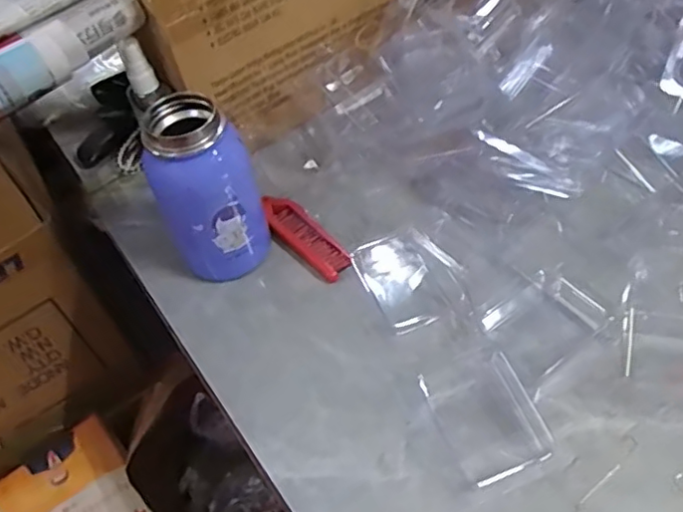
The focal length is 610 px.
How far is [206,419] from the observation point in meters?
0.754

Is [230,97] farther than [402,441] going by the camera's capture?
Yes

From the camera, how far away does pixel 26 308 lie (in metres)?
0.637

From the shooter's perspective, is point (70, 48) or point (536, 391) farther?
point (70, 48)

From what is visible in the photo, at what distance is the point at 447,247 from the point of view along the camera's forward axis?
500 mm

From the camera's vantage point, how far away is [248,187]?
0.480 metres

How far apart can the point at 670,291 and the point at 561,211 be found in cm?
10.1

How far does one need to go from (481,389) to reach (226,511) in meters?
0.413

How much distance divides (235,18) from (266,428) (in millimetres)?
335

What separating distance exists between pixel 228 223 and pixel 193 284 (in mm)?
80

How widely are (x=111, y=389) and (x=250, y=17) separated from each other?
51.4 cm

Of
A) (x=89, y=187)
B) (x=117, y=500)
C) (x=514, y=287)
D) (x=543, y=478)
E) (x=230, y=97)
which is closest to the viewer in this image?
(x=543, y=478)

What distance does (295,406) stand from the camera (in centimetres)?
42.4

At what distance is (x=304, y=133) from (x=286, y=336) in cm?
21.7

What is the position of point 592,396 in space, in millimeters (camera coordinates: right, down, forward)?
(167, 94, 407)

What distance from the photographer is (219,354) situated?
1.498 ft

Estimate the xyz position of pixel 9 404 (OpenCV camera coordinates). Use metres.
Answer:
(-0.380, 0.170, 0.701)

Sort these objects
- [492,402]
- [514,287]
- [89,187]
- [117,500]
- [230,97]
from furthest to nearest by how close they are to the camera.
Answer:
[117,500] > [89,187] > [230,97] > [514,287] > [492,402]

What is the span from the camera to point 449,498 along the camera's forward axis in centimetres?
37.3

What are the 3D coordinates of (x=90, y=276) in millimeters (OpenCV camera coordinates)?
(-268, 22, 653)

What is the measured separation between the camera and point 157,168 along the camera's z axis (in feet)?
1.378

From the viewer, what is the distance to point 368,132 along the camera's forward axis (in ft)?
1.826

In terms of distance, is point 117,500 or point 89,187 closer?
point 89,187
